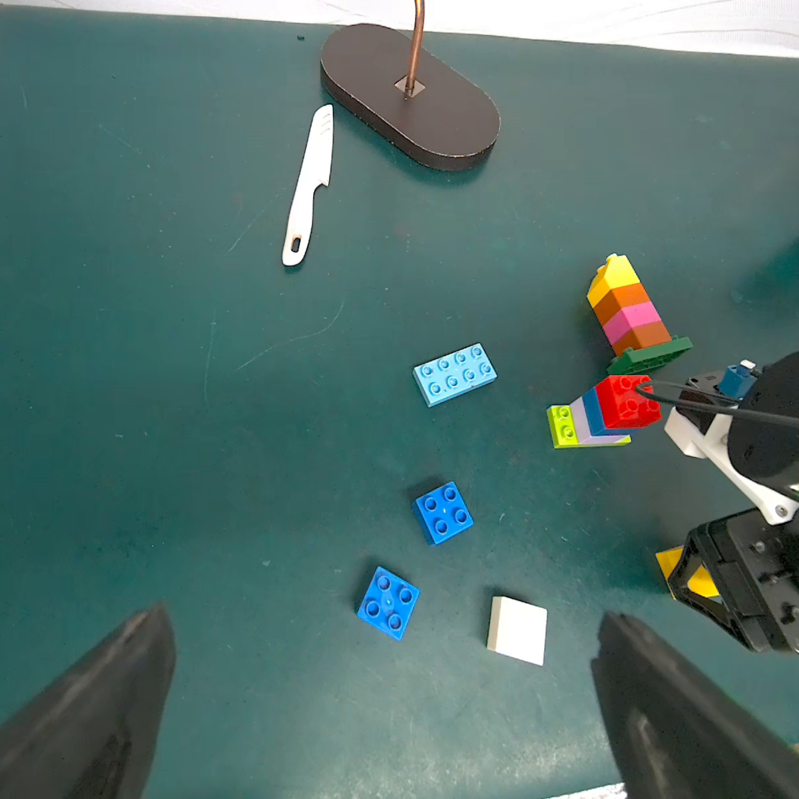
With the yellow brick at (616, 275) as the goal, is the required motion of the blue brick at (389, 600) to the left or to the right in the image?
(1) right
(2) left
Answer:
(1)
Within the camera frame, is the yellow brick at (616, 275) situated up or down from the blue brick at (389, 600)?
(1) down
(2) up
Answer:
(2)
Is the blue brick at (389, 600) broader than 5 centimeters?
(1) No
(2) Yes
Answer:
(1)
